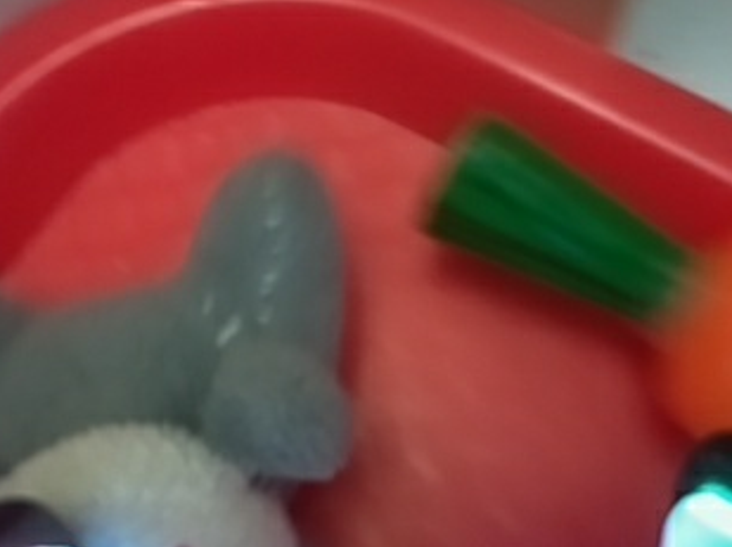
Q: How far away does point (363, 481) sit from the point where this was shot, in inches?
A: 4.1
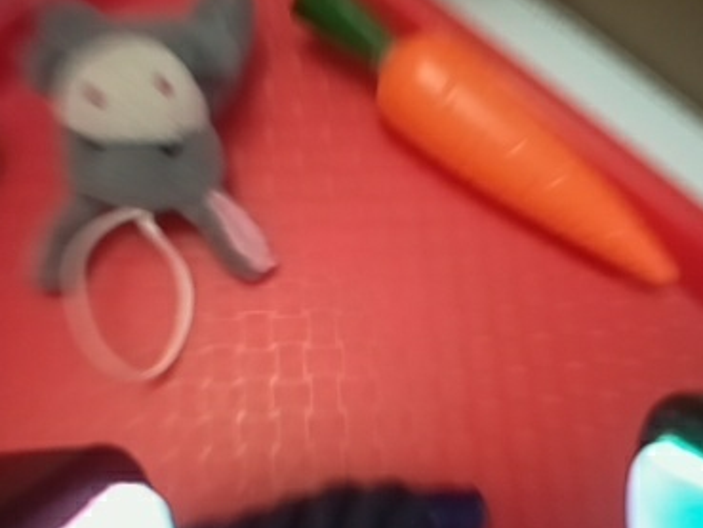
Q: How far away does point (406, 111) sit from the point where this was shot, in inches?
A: 6.7
